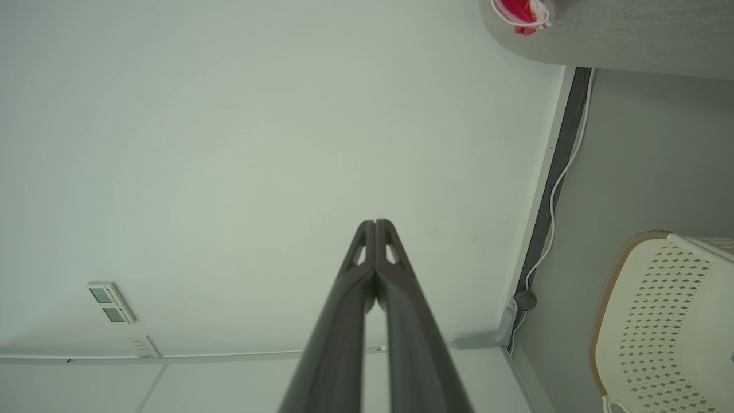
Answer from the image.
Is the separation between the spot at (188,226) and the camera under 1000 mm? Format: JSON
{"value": true}
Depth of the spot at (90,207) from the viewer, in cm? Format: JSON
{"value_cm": 65.2}
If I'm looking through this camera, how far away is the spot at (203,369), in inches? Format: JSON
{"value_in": 34.1}
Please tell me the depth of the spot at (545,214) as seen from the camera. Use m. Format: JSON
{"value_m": 0.703}
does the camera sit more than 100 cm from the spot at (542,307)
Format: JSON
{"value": false}
